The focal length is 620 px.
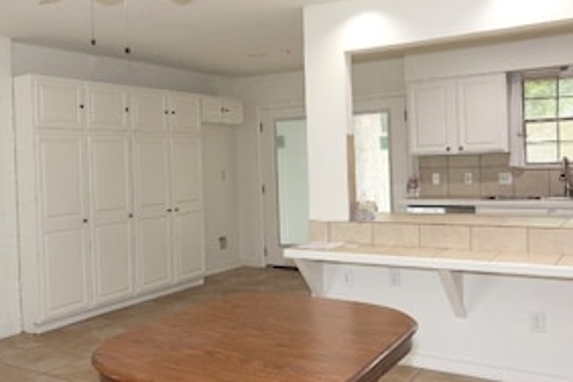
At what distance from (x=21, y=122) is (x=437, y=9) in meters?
3.16

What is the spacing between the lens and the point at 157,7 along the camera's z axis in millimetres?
4050

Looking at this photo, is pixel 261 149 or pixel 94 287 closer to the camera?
pixel 94 287

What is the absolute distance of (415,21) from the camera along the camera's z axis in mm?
4169

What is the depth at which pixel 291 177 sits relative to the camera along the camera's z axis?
7.75m

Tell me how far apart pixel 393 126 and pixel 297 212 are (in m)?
1.65

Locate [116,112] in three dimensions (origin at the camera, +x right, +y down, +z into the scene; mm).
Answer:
(-1556, -717, 5496)

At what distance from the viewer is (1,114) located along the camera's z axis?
4.68 m

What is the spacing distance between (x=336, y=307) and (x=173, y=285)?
3.80 metres

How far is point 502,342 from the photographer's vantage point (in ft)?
13.8

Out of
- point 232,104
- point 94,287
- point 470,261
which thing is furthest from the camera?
point 232,104

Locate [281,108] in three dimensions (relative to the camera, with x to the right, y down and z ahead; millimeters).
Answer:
(-104, -993, 7613)

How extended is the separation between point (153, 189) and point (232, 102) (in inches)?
71.2

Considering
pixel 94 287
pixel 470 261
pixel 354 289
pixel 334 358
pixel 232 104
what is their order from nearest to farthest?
pixel 334 358 → pixel 470 261 → pixel 354 289 → pixel 94 287 → pixel 232 104

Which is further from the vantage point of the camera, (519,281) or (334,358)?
(519,281)

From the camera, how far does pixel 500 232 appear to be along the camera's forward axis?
4.04m

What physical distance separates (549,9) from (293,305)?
229 centimetres

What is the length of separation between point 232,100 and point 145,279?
2510mm

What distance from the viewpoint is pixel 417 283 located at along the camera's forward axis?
4.35 m

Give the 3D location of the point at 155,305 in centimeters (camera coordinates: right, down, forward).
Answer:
(-126, 110, 586)

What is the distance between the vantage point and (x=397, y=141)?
6.73 meters

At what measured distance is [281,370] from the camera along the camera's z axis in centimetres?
199

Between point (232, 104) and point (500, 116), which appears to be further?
point (232, 104)
